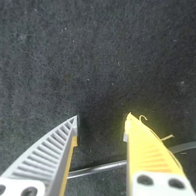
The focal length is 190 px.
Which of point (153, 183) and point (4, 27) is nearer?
point (153, 183)

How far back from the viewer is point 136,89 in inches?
4.82

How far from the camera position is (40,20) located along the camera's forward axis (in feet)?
0.371

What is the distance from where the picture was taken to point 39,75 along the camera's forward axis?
4.71 inches

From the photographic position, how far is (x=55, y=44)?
11.6 cm

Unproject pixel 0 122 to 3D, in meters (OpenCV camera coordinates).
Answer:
(-0.065, 0.016, 0.125)

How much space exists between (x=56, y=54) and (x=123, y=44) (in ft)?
0.141

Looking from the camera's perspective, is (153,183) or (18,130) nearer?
(153,183)

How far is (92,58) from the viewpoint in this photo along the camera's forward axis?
118mm

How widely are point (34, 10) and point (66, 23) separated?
20 millimetres

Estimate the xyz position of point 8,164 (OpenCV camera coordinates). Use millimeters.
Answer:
(-63, 47, 132)

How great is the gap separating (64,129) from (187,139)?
0.085 m

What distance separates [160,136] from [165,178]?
0.203 ft

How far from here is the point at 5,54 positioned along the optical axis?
11.7 cm

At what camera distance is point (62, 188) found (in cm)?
8.8

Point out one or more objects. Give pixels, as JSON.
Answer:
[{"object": "dark cord", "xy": [95, 168]}]

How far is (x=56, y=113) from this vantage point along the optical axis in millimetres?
125

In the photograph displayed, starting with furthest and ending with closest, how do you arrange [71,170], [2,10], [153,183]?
[71,170], [2,10], [153,183]
